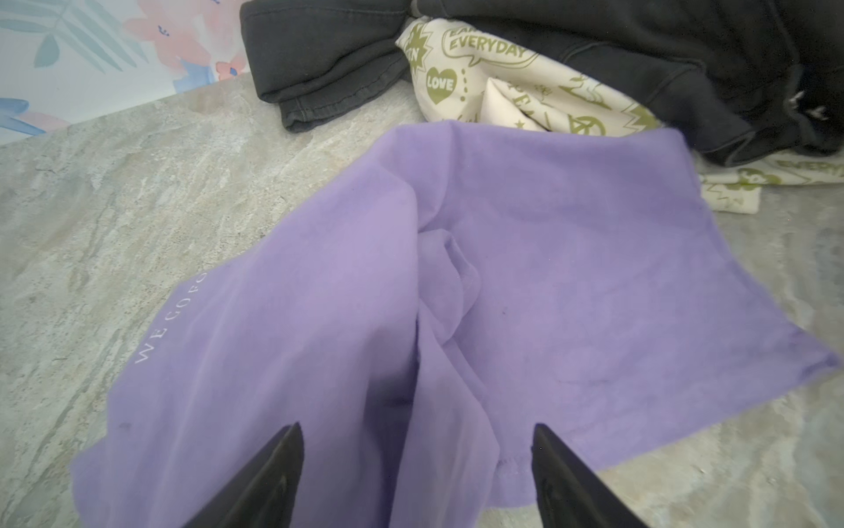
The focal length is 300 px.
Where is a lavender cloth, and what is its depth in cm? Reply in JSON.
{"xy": [508, 279], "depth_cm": 21.5}
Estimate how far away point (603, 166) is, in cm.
19.9
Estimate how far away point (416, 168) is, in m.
0.209
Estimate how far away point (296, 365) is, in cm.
11.5
